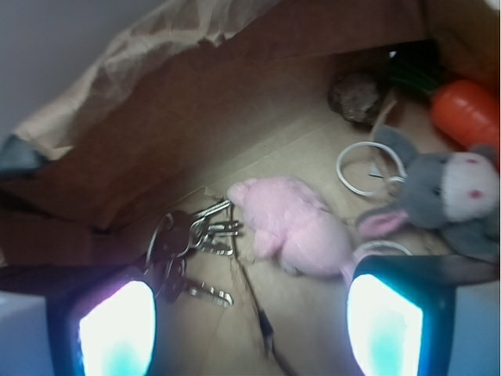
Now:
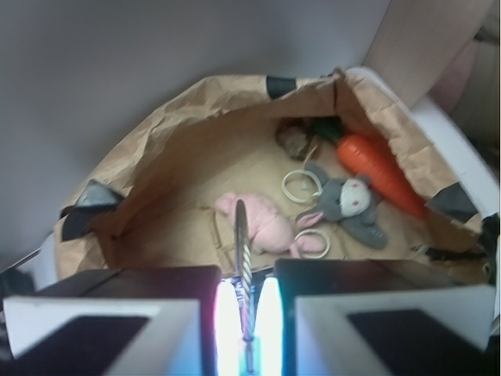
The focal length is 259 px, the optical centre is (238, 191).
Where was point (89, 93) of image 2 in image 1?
[39, 23]
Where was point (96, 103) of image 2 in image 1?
[52, 39]
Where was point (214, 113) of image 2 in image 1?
[212, 39]
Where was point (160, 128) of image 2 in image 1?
[118, 57]
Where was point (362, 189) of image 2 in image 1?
[486, 168]
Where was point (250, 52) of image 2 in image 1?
out of view
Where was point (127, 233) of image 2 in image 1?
[123, 228]
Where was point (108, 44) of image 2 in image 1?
out of view
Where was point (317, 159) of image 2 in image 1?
[396, 126]
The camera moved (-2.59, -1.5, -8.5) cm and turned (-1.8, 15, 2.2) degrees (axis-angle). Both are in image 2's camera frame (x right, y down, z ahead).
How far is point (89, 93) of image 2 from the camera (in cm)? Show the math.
Match in image 1: (39, 23)
Lens distortion: too large to triangulate
Depth: about 16.5 cm
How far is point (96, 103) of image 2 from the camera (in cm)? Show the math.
Match in image 1: (52, 39)
Lens distortion: too large to triangulate
Depth: about 17.3 cm
